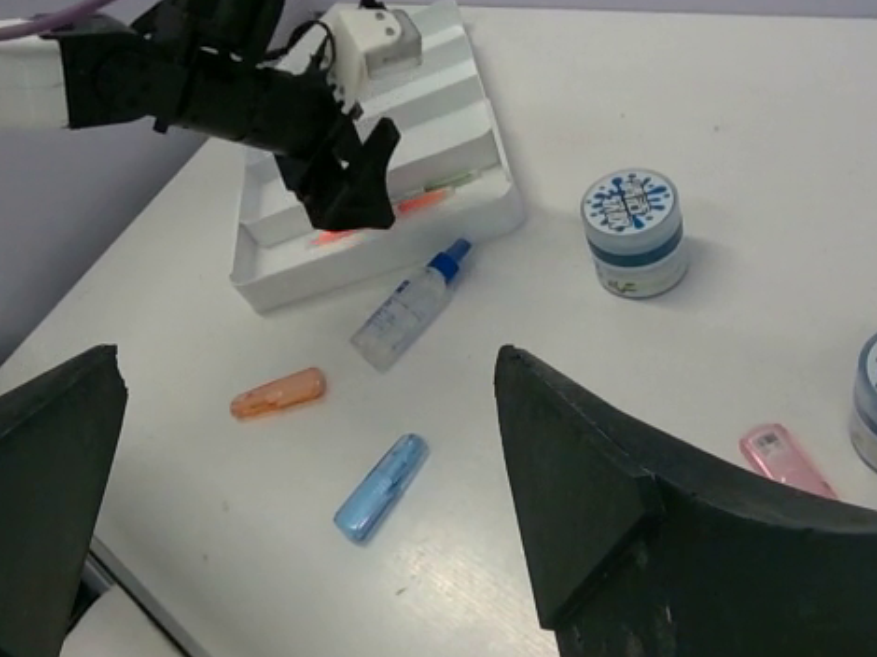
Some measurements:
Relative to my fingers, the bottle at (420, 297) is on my right.
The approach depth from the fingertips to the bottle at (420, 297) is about 280 millimetres.
